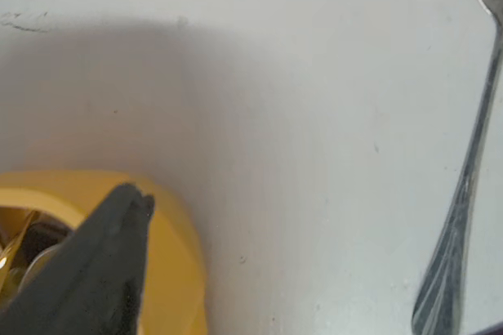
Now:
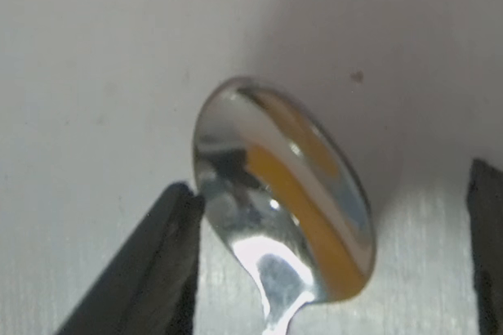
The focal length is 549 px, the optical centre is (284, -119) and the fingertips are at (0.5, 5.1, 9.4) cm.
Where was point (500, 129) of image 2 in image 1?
out of view
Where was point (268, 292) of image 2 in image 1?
[498, 21]
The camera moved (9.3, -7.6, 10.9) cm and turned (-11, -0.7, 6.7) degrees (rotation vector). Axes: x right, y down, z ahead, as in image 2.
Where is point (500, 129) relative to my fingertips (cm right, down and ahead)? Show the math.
Same point in image 1: out of view, so can't triangulate
Estimated depth ~ 9.4 cm
Right of the camera ~ 3.7 cm
Down from the camera ~ 4.0 cm
Offset = (right, down, depth) - fingertips = (3.7, 4.0, 9.4) - (0.5, 5.1, 9.4) = (3.2, -1.1, 0.0) cm
Between the fingers? maybe
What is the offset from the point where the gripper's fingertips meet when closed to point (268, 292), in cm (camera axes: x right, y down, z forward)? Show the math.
Same point in image 1: (498, 21)
Lens distortion: small
With the camera's turn undone = (498, 21) rotated by (11, 0.7, -6.7) degrees = (509, -112)
Shift in y = -112 - 292 = -404 px
Pixels from centre = -112 - (-119) = 7 px
Depth = (focal length * move down - pixels from centre * move ahead) / shift = (549 * (-7.6) - 7 * 10.9) / (-404) = (-4172.4 - 76.3) / (-404) = -4248.7 / (-404) = 10.5 cm
Right of the camera ~ -0.4 cm
Down from the camera ~ 7.3 cm
Offset = (right, down, depth) - fingertips = (-0.4, 7.3, 10.5) - (0.5, 5.1, 9.4) = (-0.9, 2.2, 1.1) cm
Between the fingers? no
